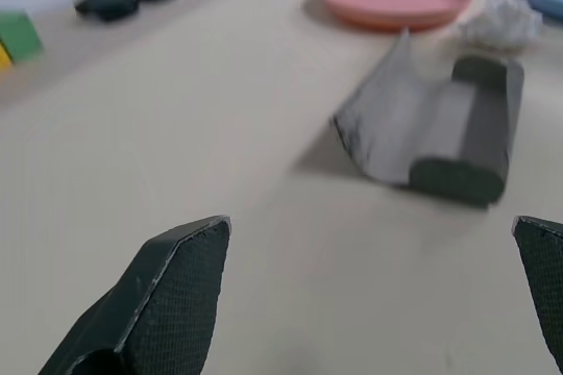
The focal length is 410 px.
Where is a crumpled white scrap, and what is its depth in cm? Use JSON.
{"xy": [504, 20], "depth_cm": 39.9}
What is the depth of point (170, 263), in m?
0.070
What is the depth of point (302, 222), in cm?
24.2
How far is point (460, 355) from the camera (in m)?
0.178
